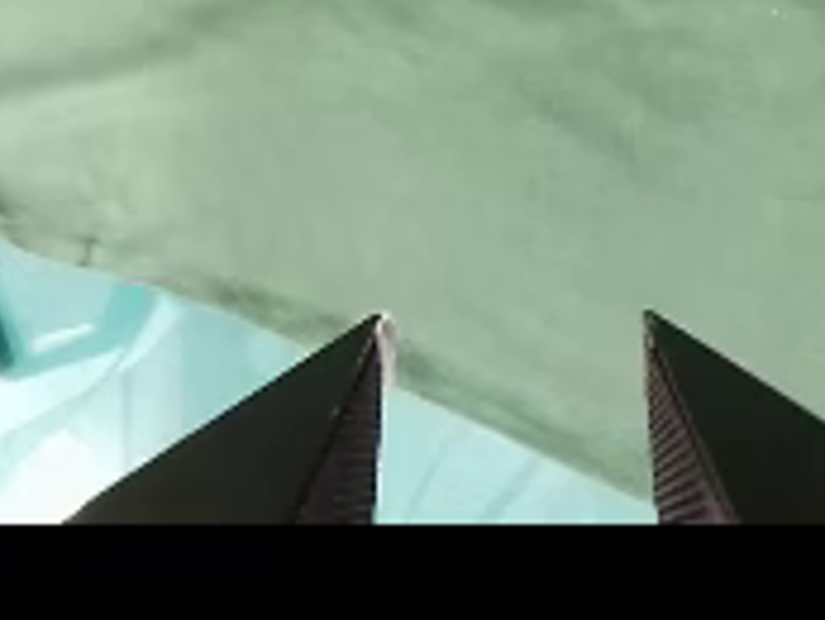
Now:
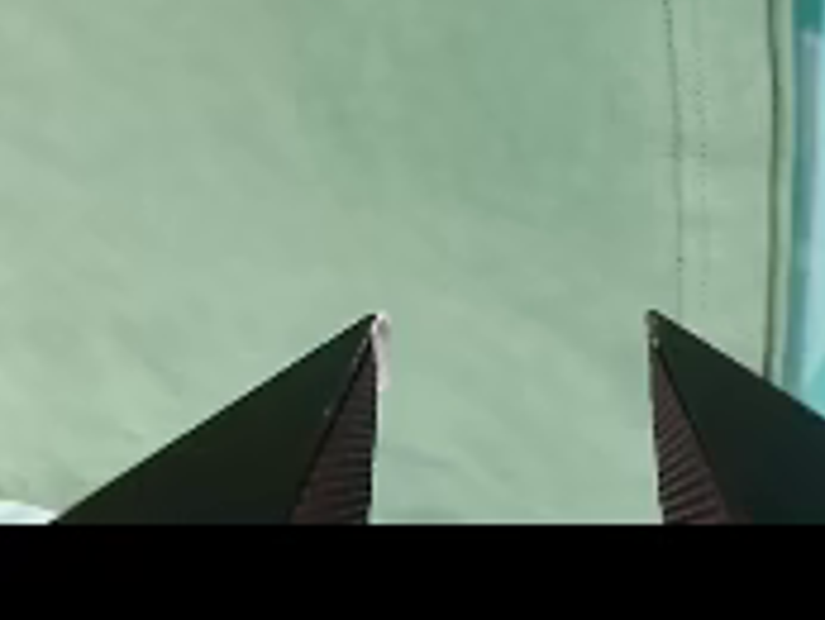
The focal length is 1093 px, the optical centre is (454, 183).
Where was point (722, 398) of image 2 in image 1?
on the gripper
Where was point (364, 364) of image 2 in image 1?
on the gripper
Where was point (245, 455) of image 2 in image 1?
on the gripper
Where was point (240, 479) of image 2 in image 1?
on the gripper
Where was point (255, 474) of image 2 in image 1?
on the gripper
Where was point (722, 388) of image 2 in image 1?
on the gripper
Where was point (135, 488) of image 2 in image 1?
on the gripper
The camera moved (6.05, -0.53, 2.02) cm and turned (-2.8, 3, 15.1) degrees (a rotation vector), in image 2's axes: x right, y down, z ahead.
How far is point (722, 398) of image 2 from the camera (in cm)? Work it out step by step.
Same point in image 1: it moves with the camera, so can't triangulate
Depth: about 13.3 cm
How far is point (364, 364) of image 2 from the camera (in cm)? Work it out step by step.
Same point in image 1: it moves with the camera, so can't triangulate
Depth: about 14.6 cm
